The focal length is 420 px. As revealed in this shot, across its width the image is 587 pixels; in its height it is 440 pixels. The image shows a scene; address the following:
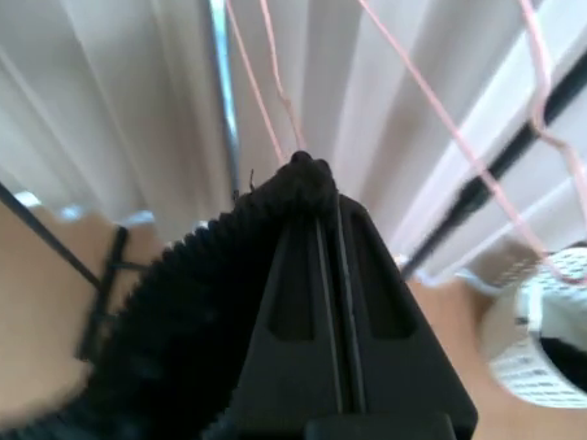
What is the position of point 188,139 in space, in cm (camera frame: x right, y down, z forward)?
(-22.4, -17.2, 90.2)

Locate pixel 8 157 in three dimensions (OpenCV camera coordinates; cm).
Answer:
(-72.9, -16.0, 106.7)

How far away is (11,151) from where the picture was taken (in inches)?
41.34

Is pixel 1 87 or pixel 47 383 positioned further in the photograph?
pixel 47 383

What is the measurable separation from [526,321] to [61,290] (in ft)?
4.235

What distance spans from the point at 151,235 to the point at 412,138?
918 millimetres

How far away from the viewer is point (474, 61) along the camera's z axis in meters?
0.583

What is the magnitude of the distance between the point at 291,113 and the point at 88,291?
0.906 m

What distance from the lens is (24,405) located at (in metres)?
1.130

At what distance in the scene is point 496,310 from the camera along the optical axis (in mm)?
1164

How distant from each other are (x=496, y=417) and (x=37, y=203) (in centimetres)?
158.1

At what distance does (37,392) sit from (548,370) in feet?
4.323

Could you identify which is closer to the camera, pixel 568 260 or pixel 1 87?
pixel 1 87

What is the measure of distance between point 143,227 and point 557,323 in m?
1.333

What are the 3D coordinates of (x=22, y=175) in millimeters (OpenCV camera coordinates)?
(-746, -122, 1150)

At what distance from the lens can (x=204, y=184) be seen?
3.323 ft

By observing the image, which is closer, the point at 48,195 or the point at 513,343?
the point at 513,343

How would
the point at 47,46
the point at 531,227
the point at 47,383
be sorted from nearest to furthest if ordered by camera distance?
the point at 47,46 → the point at 531,227 → the point at 47,383

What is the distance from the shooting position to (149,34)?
2.217 ft

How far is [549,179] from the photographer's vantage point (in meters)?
0.785

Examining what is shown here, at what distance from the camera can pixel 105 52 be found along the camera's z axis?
0.671 meters

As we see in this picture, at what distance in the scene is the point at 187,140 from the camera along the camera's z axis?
3.013 ft

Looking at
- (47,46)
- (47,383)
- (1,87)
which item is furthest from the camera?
(47,383)
